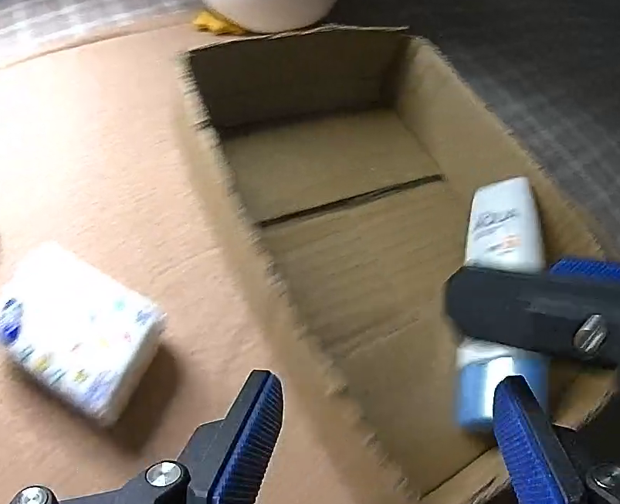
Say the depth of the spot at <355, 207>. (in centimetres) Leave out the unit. 28.5
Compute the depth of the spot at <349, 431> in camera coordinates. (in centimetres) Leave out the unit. 15.9
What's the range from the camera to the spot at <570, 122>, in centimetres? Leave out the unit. 41.8
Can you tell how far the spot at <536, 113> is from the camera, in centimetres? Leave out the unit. 41.0
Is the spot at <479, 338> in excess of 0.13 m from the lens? no
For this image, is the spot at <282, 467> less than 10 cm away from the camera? no
